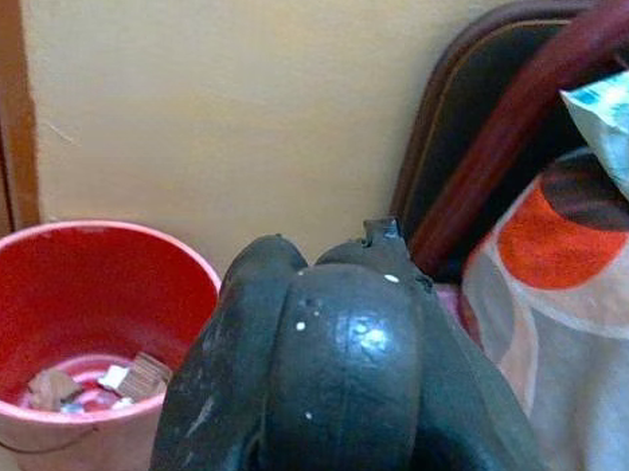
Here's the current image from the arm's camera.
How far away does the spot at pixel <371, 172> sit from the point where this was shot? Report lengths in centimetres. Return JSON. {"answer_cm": 68.2}
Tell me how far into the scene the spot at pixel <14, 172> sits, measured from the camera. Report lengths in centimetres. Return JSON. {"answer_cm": 59.5}
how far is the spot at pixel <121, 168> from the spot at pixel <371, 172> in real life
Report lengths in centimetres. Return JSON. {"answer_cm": 30.1}
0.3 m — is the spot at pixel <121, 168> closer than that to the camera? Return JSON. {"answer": false}
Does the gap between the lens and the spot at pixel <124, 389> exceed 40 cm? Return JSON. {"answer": true}
